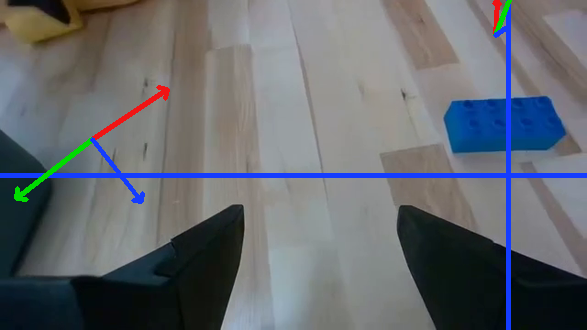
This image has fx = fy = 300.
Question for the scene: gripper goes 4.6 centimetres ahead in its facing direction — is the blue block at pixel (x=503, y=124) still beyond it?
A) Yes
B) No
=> A
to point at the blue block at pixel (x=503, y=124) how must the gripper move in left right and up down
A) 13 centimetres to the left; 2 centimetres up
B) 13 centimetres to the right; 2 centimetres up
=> B
